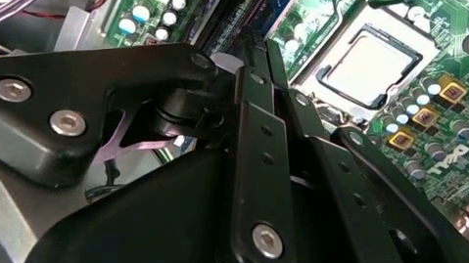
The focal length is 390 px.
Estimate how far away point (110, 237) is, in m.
0.060
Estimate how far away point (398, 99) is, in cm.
19.9
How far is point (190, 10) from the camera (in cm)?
17.4
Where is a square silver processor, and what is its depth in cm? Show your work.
Pixel: (371, 58)
Edge pixels: (330, 105), (404, 19)
Span in the image = √((404 − 330)² + (105 − 19)²) = 113 px
Real span ≈ 5.5 cm
Distance from the camera = focal length × real span ÷ span in the image = 390 × 5.5 ÷ 113 = 19.0 cm
